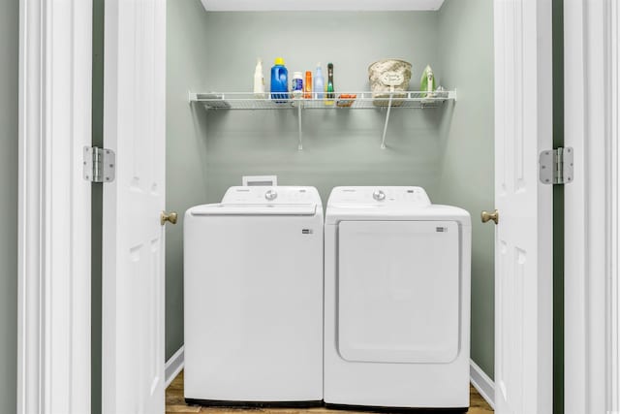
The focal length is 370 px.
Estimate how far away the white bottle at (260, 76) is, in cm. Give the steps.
Edge pixels: (258, 59), (259, 99)
Actual span ~ 24.7 cm
Span in the image = sqrt((259 - 258)**2 + (99 - 59)**2) = 40 px
Depth = focal length * actual span / span in the image = 370 * 24.7 / 40 = 228.5 cm
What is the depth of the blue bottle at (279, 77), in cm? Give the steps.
Edge pixels: (279, 57), (279, 102)
Actual span ~ 27.8 cm
Span in the image = 102 - 57 = 45 px
Depth = focal length * actual span / span in the image = 370 * 27.8 / 45 = 228.6 cm
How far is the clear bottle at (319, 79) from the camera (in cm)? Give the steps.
Edge pixels: (319, 63), (319, 99)
Actual span ~ 22.0 cm
Span in the image = 99 - 63 = 36 px
Depth = focal length * actual span / span in the image = 370 * 22.0 / 36 = 226.1 cm
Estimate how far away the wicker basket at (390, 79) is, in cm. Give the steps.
Edge pixels: (392, 59), (392, 105)
Actual span ~ 28.3 cm
Span in the image = 105 - 59 = 46 px
Depth = focal length * actual span / span in the image = 370 * 28.3 / 46 = 227.6 cm
